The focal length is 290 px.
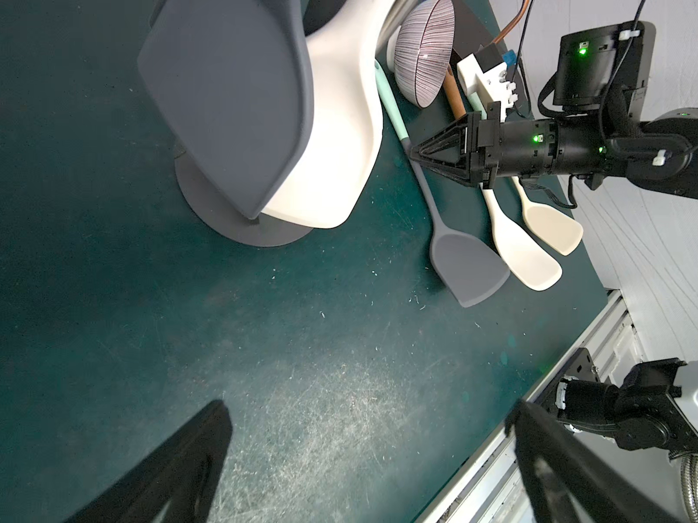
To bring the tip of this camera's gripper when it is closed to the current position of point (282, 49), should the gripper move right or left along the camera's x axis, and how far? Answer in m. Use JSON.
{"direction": "left", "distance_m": 0.035}

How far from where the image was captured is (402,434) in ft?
0.966

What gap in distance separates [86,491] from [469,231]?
0.416 metres

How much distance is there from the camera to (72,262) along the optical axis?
0.213 metres

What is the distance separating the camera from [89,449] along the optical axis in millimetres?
201

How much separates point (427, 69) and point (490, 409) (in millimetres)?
397

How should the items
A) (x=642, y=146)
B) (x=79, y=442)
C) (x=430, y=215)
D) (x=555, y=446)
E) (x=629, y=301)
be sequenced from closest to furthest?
(x=555, y=446), (x=79, y=442), (x=642, y=146), (x=430, y=215), (x=629, y=301)

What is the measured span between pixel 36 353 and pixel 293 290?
0.164 m

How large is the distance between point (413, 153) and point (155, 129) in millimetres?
252

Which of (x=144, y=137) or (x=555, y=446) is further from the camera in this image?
(x=144, y=137)

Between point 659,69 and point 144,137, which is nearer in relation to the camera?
point 144,137

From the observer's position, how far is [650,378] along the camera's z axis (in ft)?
1.000

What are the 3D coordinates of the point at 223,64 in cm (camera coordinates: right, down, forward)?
(-5.6, -8.3, 13.4)

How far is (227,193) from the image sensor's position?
165 millimetres

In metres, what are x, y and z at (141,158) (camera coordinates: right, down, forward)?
(-0.162, -0.076, 0.241)

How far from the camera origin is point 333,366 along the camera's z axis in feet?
0.909

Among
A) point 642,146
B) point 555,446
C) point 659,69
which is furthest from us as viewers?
point 659,69

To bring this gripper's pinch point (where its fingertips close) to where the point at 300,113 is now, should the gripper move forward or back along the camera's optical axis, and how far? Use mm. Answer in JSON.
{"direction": "forward", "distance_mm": 34}

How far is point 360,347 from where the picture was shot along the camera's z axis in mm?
292

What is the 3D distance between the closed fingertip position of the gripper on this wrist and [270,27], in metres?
0.144

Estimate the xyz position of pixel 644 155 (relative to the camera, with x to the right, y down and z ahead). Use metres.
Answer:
(0.250, -0.084, 0.226)

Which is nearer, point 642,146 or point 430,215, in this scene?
point 642,146

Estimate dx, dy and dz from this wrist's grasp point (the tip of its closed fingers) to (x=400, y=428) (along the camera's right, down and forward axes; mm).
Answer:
(45, 108, 199)

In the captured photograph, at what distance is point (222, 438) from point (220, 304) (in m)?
0.164

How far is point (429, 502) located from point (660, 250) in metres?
0.559

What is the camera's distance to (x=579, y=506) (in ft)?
0.216

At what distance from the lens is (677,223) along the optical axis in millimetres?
447
